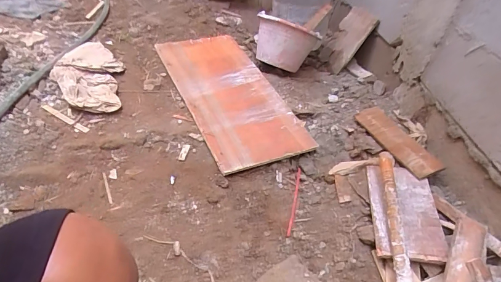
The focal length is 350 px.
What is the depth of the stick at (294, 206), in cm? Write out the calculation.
Opposite edges: (300, 167), (288, 237)
True size ≈ 19.0 cm
Size in pixels = √((300 − 288)² + (237 − 167)²) = 71 px
Distance = focal length × true size ÷ size in pixels = 350 × 19.0 ÷ 71 = 93.7 cm
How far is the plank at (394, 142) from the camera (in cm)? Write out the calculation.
Opposite edges: (361, 110), (433, 173)
True size ≈ 30.4 cm
Size in pixels = √((433 − 361)² + (173 − 110)²) = 96 px
Distance = focal length × true size ÷ size in pixels = 350 × 30.4 ÷ 96 = 110.8 cm
